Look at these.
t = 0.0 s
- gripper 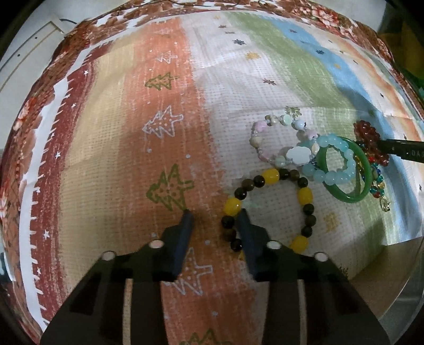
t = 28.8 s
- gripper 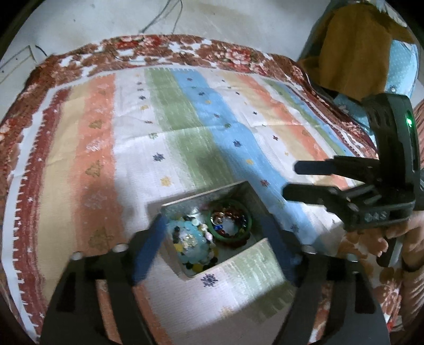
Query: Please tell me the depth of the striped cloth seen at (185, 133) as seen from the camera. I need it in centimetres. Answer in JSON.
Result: {"estimate_cm": 36}
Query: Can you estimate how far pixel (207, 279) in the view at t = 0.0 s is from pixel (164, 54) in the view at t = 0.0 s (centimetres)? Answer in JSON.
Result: {"estimate_cm": 29}
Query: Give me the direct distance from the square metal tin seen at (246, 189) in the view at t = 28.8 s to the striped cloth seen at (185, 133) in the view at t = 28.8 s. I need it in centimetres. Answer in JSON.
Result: {"estimate_cm": 20}
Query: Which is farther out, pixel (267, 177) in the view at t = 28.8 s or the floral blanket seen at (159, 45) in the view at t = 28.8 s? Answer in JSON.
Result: {"estimate": "floral blanket seen at (159, 45) in the view at t = 28.8 s"}
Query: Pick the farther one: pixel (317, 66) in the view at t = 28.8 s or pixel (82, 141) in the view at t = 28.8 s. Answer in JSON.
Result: {"estimate": "pixel (317, 66) in the view at t = 28.8 s"}
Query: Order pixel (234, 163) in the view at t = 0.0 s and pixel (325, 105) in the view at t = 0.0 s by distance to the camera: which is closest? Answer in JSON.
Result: {"estimate": "pixel (234, 163) in the view at t = 0.0 s"}
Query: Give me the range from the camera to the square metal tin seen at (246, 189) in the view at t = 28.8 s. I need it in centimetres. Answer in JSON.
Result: {"estimate_cm": 25}
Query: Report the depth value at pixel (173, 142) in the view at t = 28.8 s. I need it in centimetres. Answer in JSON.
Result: {"estimate_cm": 34}
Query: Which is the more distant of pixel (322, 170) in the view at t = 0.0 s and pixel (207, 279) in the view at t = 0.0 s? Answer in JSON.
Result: {"estimate": "pixel (322, 170) in the view at t = 0.0 s"}
